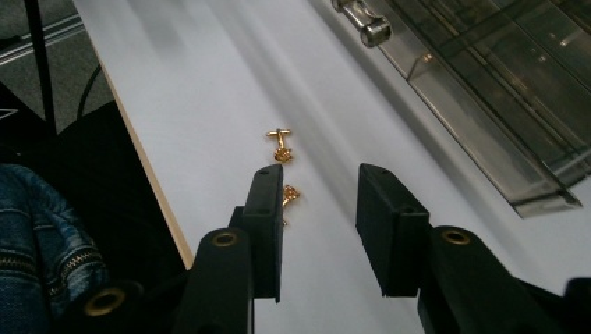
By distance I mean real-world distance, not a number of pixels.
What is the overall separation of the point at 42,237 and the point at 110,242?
1.88 inches

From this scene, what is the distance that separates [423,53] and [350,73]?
0.10 meters

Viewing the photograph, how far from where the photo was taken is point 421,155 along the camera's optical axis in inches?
8.20

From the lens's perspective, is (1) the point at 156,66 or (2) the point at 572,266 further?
(1) the point at 156,66

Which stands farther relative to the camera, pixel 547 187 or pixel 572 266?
pixel 572 266

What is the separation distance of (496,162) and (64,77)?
1.29m

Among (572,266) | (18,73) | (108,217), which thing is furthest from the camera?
(18,73)

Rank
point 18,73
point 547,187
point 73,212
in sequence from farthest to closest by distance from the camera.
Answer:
point 18,73
point 73,212
point 547,187

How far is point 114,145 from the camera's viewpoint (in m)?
0.32

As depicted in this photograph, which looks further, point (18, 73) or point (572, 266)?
point (18, 73)

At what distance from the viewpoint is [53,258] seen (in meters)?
0.23

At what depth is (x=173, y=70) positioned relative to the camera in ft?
0.77

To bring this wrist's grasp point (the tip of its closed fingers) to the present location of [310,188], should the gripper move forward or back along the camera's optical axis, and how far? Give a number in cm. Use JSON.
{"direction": "forward", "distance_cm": 9.2}

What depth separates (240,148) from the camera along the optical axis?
8.44 inches

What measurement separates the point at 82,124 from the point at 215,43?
214mm

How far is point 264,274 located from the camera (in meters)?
0.07

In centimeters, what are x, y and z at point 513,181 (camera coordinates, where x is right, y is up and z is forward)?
(8.7, -0.6, 12.0)

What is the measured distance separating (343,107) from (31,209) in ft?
0.88

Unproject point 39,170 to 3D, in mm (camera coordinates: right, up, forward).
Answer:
(-254, -4, 299)

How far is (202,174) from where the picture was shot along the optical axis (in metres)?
0.21

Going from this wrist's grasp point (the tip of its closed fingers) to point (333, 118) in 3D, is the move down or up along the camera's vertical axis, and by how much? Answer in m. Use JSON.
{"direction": "up", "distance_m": 0.041}

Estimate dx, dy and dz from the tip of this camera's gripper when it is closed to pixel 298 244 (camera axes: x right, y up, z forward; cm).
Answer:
(-0.6, -4.3, 8.1)

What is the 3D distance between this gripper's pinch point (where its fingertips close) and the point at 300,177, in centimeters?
9.4

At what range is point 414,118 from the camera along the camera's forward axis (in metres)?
0.22

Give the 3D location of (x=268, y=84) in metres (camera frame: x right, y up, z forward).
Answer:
(-0.020, 0.063, 0.229)

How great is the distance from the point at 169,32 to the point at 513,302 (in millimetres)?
275

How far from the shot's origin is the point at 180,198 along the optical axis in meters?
0.20
